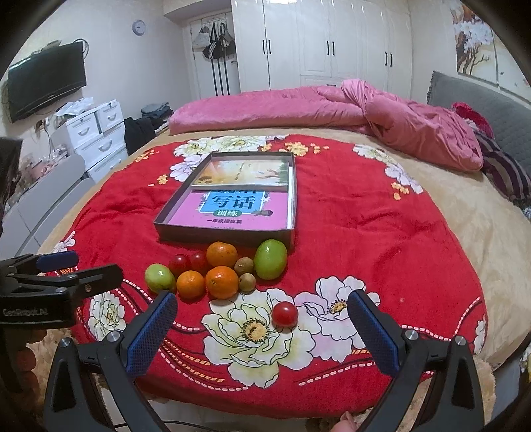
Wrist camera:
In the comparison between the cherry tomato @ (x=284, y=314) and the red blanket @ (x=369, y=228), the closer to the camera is the cherry tomato.
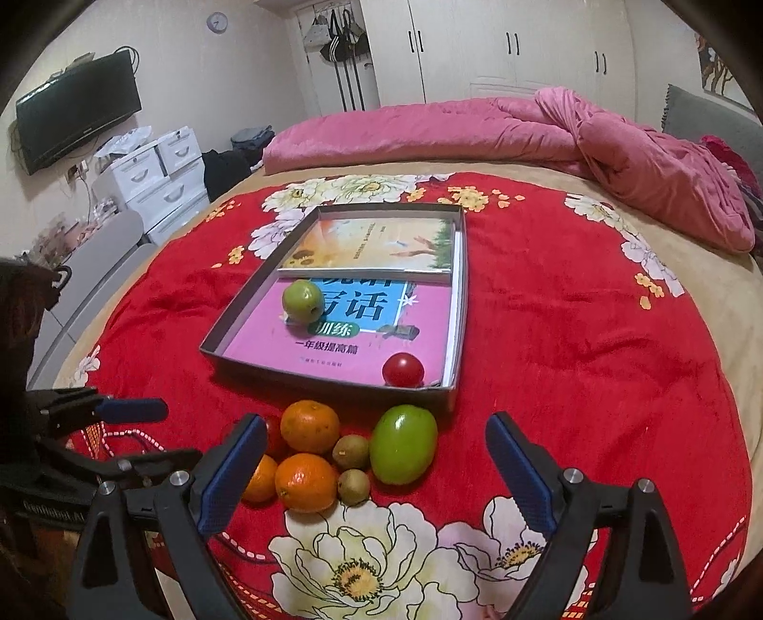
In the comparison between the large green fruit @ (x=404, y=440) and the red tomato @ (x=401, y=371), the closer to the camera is the large green fruit.
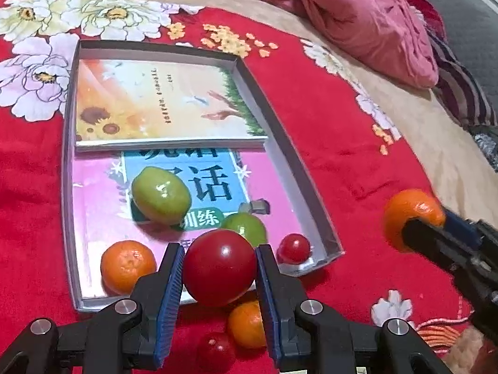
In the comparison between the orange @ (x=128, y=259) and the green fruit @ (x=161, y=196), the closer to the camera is the orange.
